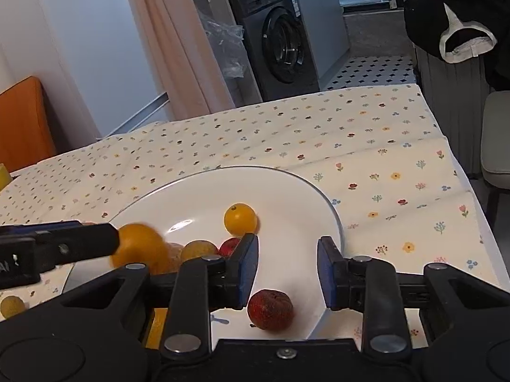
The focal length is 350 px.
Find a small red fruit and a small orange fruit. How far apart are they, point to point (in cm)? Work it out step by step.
Small red fruit: at (270, 307), depth: about 17.7 cm
Small orange fruit: at (241, 220), depth: about 24.9 cm
Difference across the image: about 4.3 cm
Depth difference = 24.9 - 17.7 = 7.2 cm
Distance = sqrt(difference across the image^2 + depth difference^2) = sqrt(4.3^2 + 7.2^2) = 8.4 cm
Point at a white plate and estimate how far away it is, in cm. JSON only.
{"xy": [186, 210], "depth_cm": 28.0}
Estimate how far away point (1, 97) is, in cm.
101.4
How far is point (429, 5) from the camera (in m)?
0.910
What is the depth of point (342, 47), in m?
2.554
